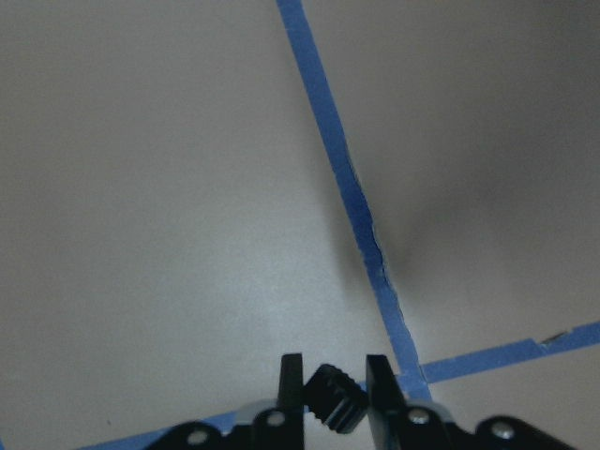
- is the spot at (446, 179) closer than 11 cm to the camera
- no
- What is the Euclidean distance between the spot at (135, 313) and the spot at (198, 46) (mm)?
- 134 mm
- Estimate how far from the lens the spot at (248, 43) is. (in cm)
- 19.0 cm
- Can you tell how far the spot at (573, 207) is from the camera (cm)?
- 18.0 cm
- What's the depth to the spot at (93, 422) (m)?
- 0.238 m
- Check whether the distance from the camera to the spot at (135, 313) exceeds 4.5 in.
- yes
